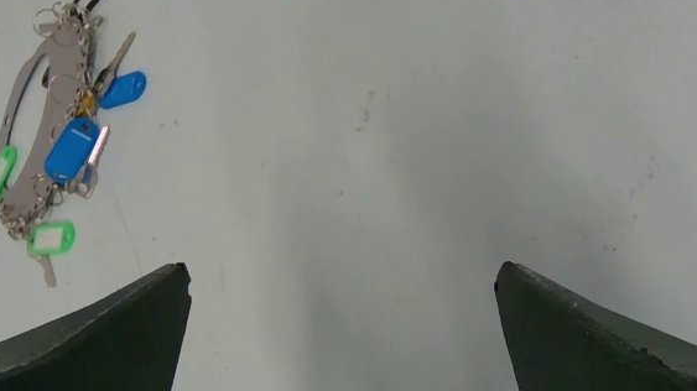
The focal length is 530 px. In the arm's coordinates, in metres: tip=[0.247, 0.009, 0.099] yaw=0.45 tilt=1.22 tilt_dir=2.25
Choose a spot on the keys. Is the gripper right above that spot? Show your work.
Keys: pixel (72, 149)
Where the gripper would land: (456, 304)
Error right in the image: about -0.262 m
Error up in the image: about 0.119 m
Image right, in the arm's axes = (cos(yaw), sin(yaw)) = (cos(0.45), sin(0.45)) = (0.900, 0.435)
Image up, in the arm's axes = (-sin(yaw), cos(yaw)) = (-0.435, 0.900)
Move = error right * image right + error up * image up = -0.262 * (0.900, 0.435) + 0.119 * (-0.435, 0.900) = (-0.288, -0.007) m
Target = tip + move = (0.247, 0.009) + (-0.288, -0.007) = (-0.041, 0.002) m
Distance to move = sqrt((-0.288)^2 + (-0.007)^2) = 0.288 m
Lined up (within 0.02 m)? 0.288 >= 0.02, so no
